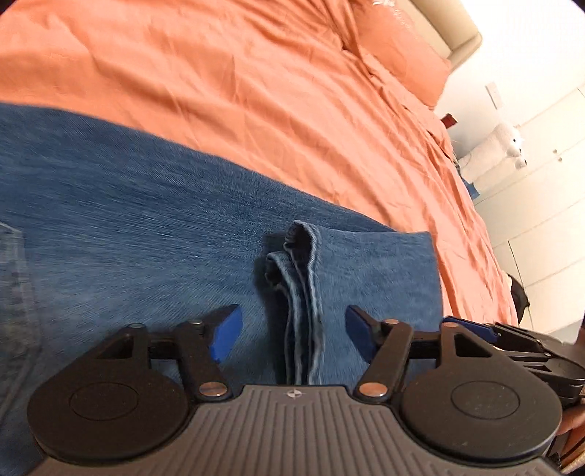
<question>Where in the image can you see the orange duvet? Write 'None' for anything that's not in the picture.</question>
<answer>(256, 92)</answer>
<question>Locate an orange pillow with one point. Write 'None' for anything that's not in the picture.</question>
<answer>(402, 55)</answer>
<question>At which pixel can you see a white plush toy, and how far away, in m? Write 'None' for anything that's not in the picture.</question>
<answer>(508, 141), 1.241 meters</answer>
<question>Give me the range from the camera to the surface at (295, 195). Give it in m. Number only.</question>
<answer>0.233</answer>
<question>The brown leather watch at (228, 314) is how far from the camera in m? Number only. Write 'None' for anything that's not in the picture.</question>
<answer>None</answer>
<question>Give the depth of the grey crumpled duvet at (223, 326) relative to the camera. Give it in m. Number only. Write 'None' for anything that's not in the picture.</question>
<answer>None</answer>
